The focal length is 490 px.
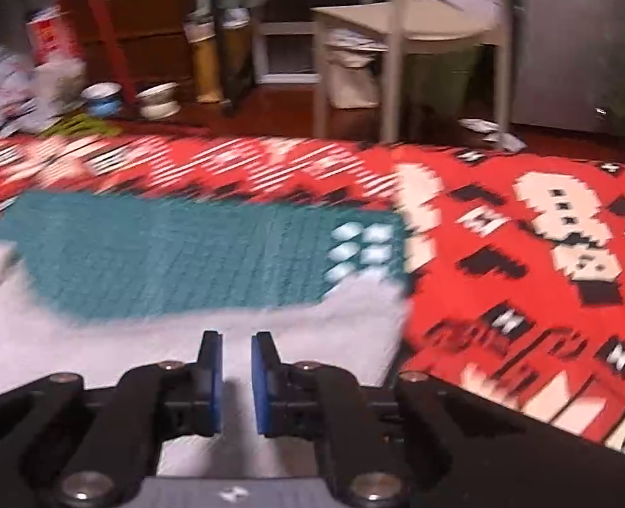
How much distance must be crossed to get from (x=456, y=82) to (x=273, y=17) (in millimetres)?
737

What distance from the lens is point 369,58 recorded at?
60.50 inches

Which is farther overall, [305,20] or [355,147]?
[305,20]

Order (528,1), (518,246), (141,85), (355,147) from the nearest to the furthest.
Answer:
(518,246), (355,147), (528,1), (141,85)

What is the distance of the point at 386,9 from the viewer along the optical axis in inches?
41.40

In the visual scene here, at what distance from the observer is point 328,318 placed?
0.22m

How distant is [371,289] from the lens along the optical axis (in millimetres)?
230

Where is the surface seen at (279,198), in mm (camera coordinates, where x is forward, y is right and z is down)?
(337, -23, -38)

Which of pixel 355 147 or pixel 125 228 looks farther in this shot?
pixel 355 147

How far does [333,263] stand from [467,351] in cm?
9.2

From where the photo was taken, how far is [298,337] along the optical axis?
8.12 inches

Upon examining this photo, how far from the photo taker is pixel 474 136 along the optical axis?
1427 mm

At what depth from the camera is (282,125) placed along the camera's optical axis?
1540mm

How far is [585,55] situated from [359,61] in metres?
0.76

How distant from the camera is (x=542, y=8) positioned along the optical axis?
1210 millimetres

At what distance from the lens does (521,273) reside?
0.27 metres

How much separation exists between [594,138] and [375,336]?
1.60 m

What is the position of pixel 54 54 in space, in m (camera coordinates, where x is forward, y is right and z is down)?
(1.689, -1.037, -0.820)

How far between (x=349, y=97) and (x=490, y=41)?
676 millimetres

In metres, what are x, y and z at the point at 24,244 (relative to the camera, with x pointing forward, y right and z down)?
(0.296, -0.196, -0.005)

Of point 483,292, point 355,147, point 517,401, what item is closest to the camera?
point 517,401

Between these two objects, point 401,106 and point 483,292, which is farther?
point 401,106

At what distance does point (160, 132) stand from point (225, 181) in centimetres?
131.2
